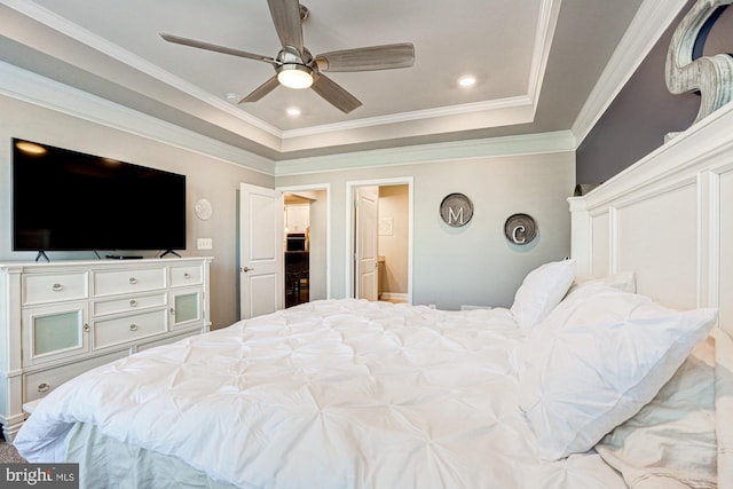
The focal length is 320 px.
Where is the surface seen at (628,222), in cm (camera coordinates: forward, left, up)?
(168, -136, 11)

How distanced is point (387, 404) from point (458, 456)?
0.90 ft

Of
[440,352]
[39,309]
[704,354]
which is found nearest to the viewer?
[704,354]

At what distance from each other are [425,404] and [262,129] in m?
3.76

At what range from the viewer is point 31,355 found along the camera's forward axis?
2.09m

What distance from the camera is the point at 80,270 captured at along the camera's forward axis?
7.57ft

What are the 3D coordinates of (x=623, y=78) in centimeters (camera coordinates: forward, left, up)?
(208, -165, 107)

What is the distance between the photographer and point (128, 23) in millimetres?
2160

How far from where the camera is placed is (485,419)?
0.93m

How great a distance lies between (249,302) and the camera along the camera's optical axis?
4121 mm

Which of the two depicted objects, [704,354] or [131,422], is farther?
[131,422]

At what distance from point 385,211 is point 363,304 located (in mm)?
4998

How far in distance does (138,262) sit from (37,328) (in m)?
0.73

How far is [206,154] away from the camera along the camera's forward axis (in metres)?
3.75

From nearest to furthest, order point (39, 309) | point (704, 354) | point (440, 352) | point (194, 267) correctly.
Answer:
point (704, 354)
point (440, 352)
point (39, 309)
point (194, 267)

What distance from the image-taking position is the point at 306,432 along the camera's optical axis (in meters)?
0.88

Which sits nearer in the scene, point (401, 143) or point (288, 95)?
point (288, 95)

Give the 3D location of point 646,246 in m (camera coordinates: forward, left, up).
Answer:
(1.45, -1.25, -0.01)

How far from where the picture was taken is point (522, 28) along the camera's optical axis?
2.19 metres

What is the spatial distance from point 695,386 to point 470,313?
157cm

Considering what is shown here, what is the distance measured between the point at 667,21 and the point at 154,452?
2793 millimetres

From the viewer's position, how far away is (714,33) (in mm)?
1186

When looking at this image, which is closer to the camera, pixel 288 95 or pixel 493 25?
pixel 493 25
